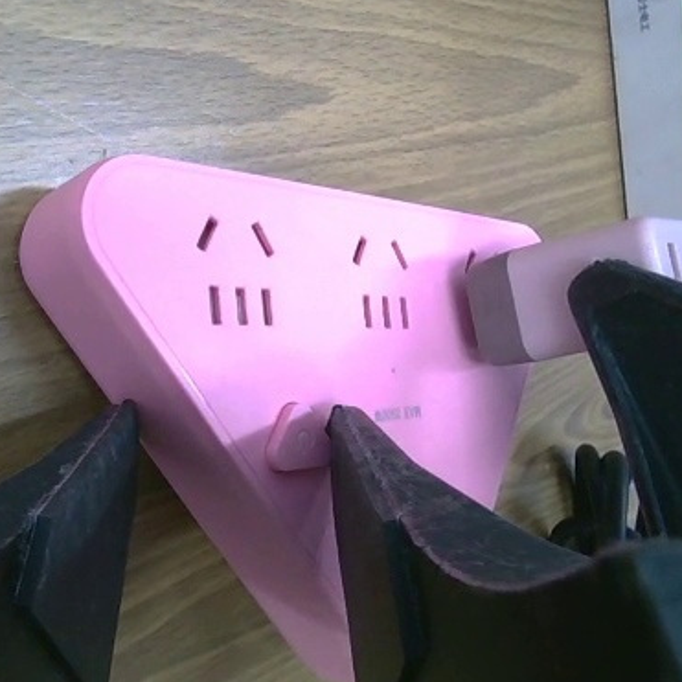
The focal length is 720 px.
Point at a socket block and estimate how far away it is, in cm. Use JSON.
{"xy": [243, 304], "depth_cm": 14.1}
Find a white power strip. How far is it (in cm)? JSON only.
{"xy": [664, 90], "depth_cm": 28.0}
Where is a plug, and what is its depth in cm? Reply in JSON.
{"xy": [524, 322], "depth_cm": 16.6}
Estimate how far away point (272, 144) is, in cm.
18.8
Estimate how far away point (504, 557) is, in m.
0.072
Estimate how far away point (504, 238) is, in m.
0.204
